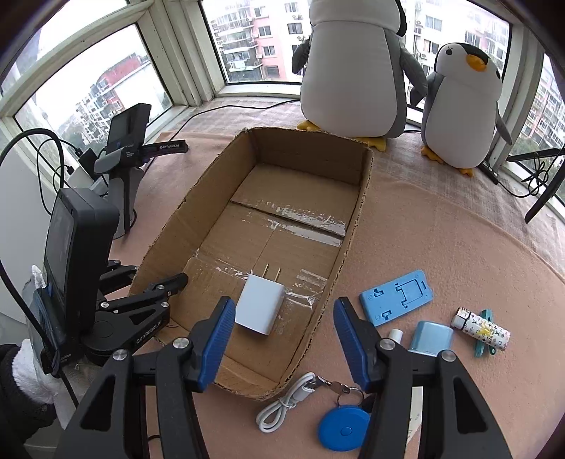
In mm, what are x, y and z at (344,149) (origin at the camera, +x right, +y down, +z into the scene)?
(71, -111, 229)

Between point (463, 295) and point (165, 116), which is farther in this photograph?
point (165, 116)

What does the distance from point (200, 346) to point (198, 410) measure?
0.581ft

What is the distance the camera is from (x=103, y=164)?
0.23 metres

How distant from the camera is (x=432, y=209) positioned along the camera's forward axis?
9.30 inches

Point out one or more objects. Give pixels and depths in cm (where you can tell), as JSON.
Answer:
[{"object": "open cardboard box", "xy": [307, 155], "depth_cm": 26.2}, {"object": "blue phone stand", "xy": [397, 297], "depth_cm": 19.2}, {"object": "light blue case", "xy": [430, 337], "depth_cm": 15.1}, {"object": "white plug charger", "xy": [259, 305], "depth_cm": 18.6}, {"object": "tripod leg", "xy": [544, 198]}, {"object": "patterned lighter", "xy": [483, 329]}]

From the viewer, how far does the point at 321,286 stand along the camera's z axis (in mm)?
212

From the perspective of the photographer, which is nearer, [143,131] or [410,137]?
[143,131]

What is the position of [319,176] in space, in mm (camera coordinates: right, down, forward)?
(47, -91, 278)

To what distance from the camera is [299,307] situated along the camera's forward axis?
20.4cm

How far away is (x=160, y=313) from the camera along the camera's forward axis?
0.492 feet

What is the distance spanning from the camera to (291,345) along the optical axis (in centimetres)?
18.8

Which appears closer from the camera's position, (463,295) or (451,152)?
(463,295)

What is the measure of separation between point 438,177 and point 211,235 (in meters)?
0.34

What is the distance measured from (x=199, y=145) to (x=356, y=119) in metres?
0.29

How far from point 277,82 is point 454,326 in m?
0.57

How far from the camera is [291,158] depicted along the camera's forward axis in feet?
0.91

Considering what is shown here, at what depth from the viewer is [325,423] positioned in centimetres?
14.2
